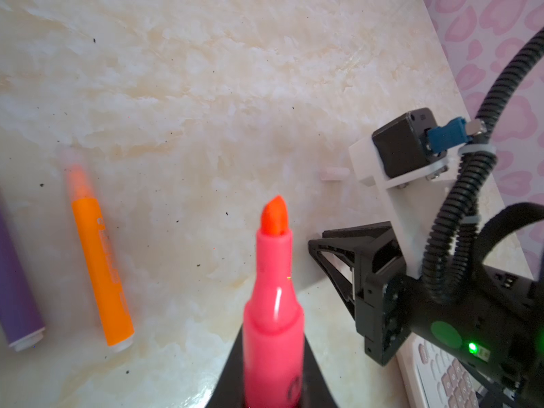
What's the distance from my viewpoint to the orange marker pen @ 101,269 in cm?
15.1 cm
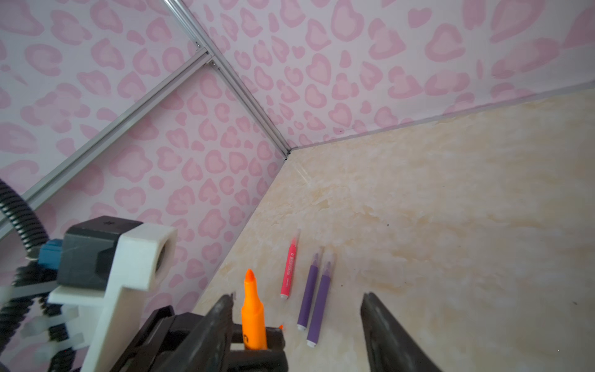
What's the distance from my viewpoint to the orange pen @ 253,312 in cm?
13.6 cm
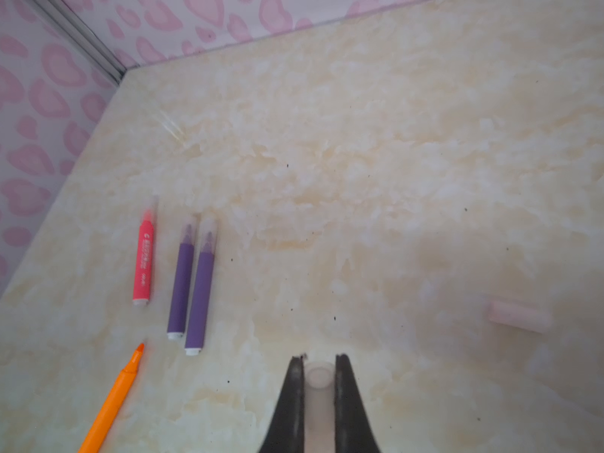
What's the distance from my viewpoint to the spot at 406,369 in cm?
19.5 cm
